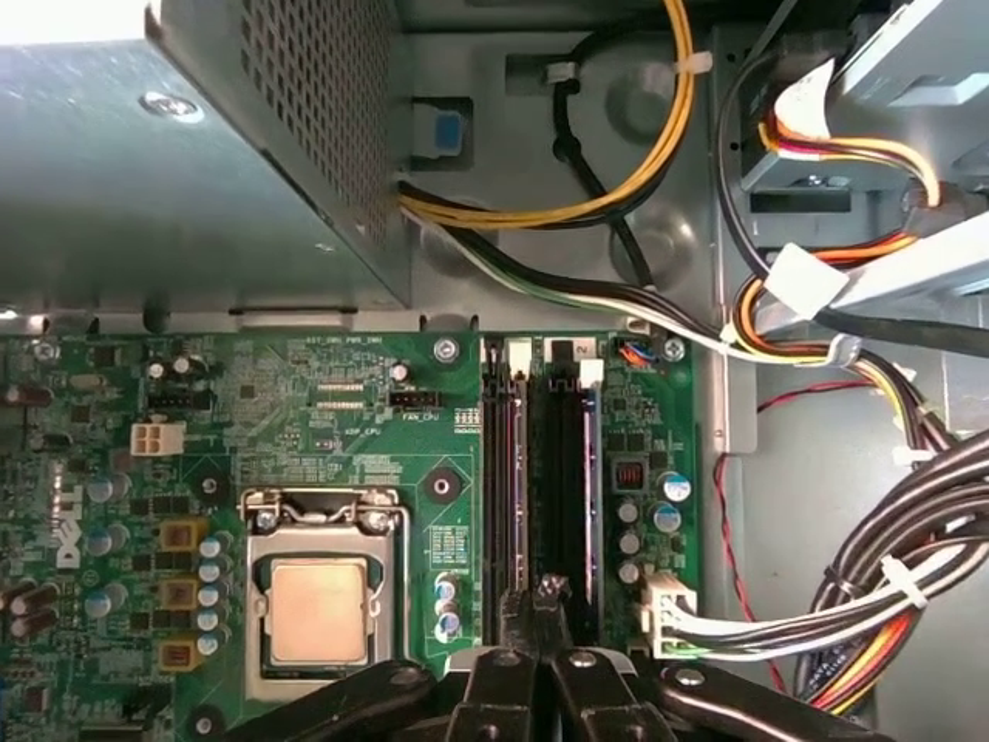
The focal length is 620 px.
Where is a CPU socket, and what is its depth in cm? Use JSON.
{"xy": [328, 549], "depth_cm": 18.9}
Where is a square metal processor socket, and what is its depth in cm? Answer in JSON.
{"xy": [317, 595], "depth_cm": 18.7}
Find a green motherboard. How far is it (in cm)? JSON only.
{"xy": [241, 517], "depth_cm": 19.1}
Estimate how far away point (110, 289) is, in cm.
17.5
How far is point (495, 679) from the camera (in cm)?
9.5
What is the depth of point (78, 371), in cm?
20.0
